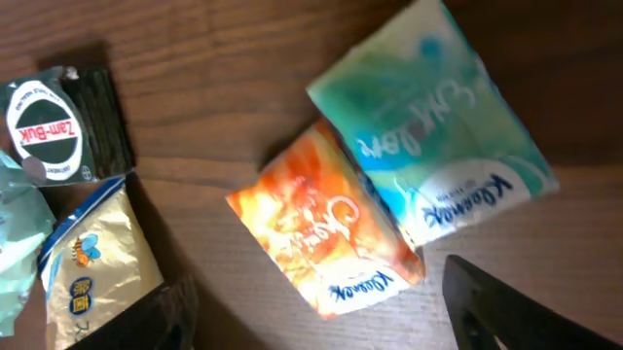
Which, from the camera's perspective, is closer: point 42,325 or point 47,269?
point 47,269

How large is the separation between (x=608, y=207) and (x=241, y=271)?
171 millimetres

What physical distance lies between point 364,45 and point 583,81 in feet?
0.258

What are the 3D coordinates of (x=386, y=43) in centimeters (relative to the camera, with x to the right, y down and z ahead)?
(2.5, -4.2, 10.1)

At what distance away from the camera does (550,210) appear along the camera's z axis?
0.123 metres

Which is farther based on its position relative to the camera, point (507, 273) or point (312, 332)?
point (312, 332)

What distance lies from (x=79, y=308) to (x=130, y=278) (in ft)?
0.099

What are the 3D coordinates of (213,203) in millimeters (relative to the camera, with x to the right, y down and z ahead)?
(-54, 17, 178)

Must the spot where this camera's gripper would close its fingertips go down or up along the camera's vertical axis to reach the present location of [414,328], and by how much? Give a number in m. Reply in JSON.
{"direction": "down", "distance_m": 0.043}

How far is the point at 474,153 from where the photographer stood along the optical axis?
99 mm

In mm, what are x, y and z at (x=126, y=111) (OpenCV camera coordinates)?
(-105, -36, 181)

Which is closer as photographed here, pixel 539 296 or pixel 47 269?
pixel 539 296

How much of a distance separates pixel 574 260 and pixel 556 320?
89mm

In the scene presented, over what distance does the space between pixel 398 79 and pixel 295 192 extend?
0.056 meters

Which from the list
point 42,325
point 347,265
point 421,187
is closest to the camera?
point 421,187

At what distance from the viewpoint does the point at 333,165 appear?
0.400 ft

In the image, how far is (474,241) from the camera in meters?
0.136

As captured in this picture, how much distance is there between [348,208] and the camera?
4.80 inches

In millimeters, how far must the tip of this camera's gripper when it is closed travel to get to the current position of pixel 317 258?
37

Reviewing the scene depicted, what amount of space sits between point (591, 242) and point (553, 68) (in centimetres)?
6.9

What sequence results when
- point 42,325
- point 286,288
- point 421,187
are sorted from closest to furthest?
point 421,187, point 286,288, point 42,325

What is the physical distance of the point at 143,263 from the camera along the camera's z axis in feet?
0.620

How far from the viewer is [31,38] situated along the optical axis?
0.190 meters

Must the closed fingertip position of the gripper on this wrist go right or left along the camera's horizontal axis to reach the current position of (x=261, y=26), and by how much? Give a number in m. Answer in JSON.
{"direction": "left", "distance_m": 0.021}

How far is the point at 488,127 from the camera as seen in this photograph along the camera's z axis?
0.096 m

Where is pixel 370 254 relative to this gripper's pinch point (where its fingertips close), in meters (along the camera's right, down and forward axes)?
(0.024, -0.003, 0.029)

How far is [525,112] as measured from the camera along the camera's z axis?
0.118m
